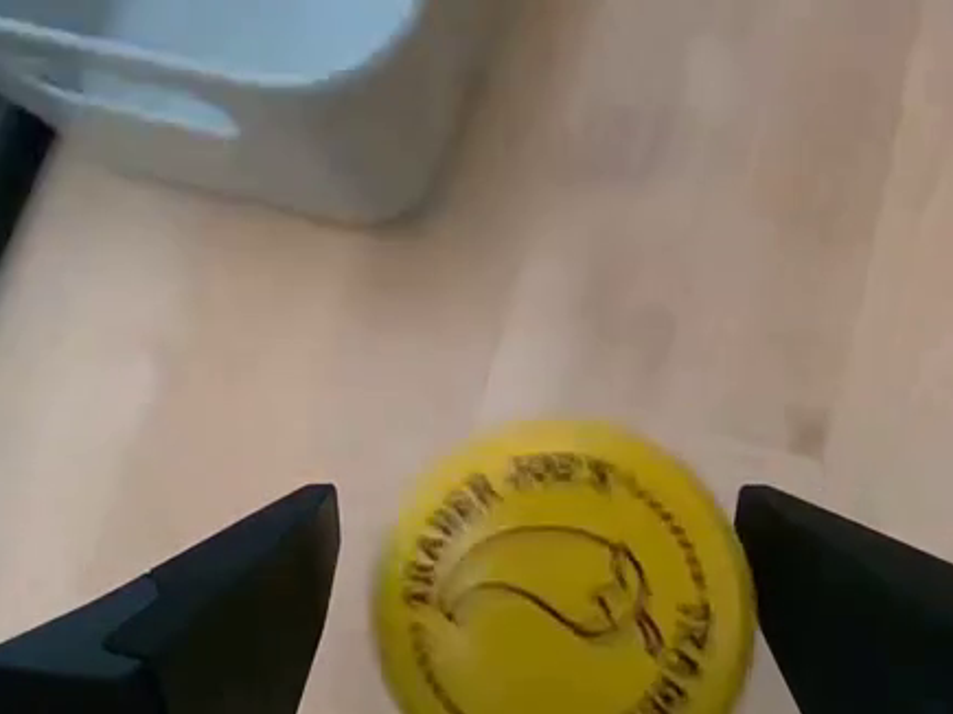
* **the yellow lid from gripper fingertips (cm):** 2.2
